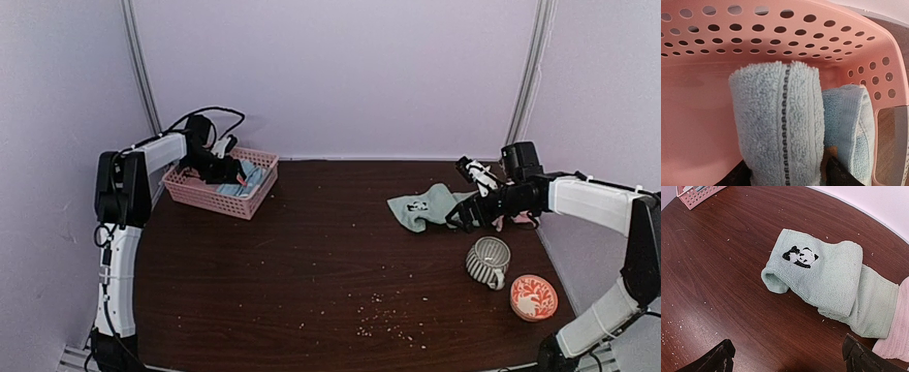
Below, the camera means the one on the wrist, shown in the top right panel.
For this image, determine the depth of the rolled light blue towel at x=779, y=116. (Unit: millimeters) 62 mm
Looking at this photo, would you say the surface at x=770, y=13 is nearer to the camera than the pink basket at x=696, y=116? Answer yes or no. yes
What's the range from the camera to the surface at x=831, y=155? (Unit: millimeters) 82 mm
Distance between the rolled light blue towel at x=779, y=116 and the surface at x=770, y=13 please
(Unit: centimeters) 5.7 cm
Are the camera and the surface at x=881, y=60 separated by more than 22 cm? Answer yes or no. no
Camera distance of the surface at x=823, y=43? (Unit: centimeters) 9.8 cm
